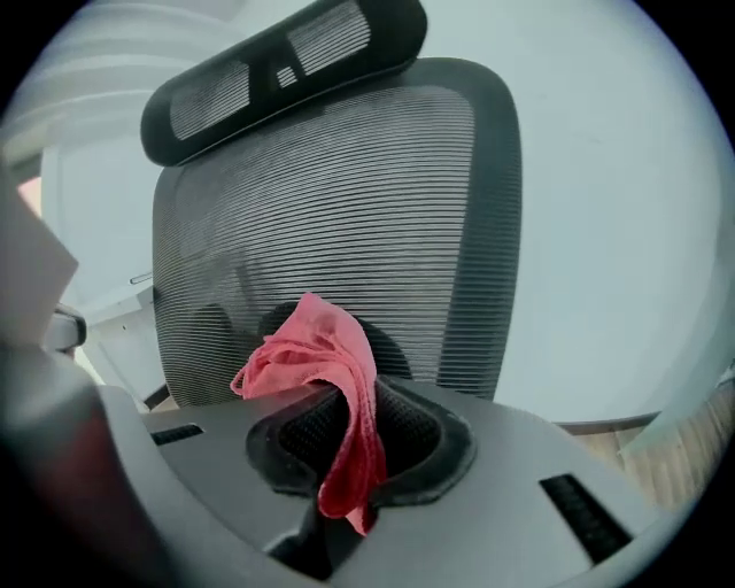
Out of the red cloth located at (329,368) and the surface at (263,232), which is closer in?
the red cloth located at (329,368)

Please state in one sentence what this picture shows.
The picture shows a pinkish-red cloth at the tips of a dark gripper, in front of a black mesh office chair with a headrest.

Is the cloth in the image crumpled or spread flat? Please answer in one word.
Crumpled

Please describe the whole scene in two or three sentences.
A wide-angle camera looks past a grey gripper with dark fingers, where a pinkish-red cloth hangs between the fingertips. Behind it stands a black mesh office chair with a separate headrest. The background consists of pale, whitish surfaces, with a wood-patterned floor visible at the lower right.

